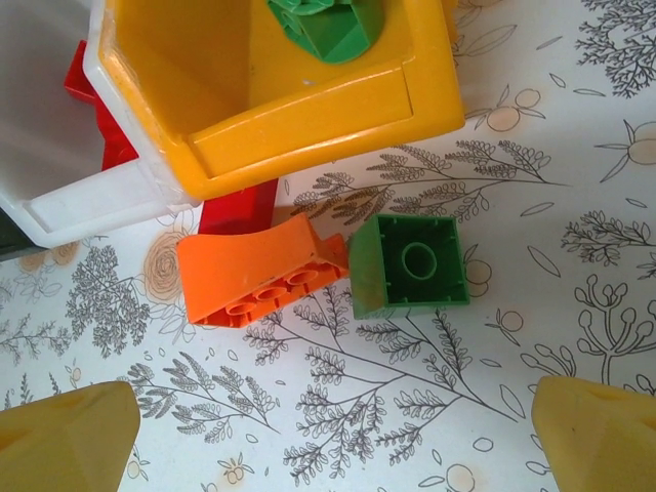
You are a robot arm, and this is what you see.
[request] Checking alignment: is the curved orange lego at column 261, row 269 within 4.2 cm of the gripper's pointing line?
a: Yes b: No
[reply] a: Yes
[request] Toward which side of the frame must the red lego at column 238, row 210 be moved to get to the green lego at column 410, row 263? Pick left or right.
a: right b: left
[reply] a: right
[request] Measured directly from the gripper's fingertips, is the orange-yellow container at column 308, row 123 at most 4 cm away?
a: No b: Yes
[reply] a: No
[request] To bring the green lego at column 410, row 263 over to the orange-yellow container at column 308, row 123, does the robot need to move it down or up in the image?
a: up b: down
[reply] a: up
[request] Ignoring horizontal offset, is the orange-yellow container at column 308, row 123 down or up from the red lego at column 238, row 210 in the frame?
a: down b: up
[reply] b: up
